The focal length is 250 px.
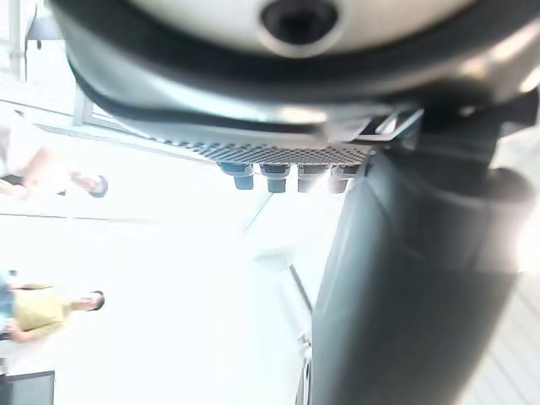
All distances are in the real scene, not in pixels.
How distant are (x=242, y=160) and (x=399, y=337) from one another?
0.223 feet

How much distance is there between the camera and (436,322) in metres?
0.049

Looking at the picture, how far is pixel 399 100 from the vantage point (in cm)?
4.4

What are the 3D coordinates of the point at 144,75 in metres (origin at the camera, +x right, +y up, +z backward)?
(-0.024, 0.024, -0.044)

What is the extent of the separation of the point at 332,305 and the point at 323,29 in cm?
5.6

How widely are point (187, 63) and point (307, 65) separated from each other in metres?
0.020

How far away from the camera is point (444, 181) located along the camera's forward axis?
0.046 m

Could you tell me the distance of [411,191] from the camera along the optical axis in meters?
0.047

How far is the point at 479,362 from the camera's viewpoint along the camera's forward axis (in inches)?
1.90

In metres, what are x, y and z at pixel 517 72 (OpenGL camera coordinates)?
(0.037, 0.022, -0.038)

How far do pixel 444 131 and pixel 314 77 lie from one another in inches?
1.02

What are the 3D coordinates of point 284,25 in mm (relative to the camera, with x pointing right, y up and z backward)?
(1, 29, -38)

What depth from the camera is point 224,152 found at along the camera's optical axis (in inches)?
3.03

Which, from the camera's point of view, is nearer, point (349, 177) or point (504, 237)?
point (504, 237)

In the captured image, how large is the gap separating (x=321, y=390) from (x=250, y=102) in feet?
0.232

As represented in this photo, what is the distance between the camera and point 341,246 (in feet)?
0.196

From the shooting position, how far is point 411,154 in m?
0.048

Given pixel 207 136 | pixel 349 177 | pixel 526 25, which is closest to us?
pixel 526 25

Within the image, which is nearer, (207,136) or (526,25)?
(526,25)

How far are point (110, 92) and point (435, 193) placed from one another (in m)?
0.065

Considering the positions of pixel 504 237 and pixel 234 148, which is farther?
pixel 234 148

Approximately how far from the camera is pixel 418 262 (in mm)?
48

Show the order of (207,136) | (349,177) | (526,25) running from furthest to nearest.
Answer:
(349,177), (207,136), (526,25)
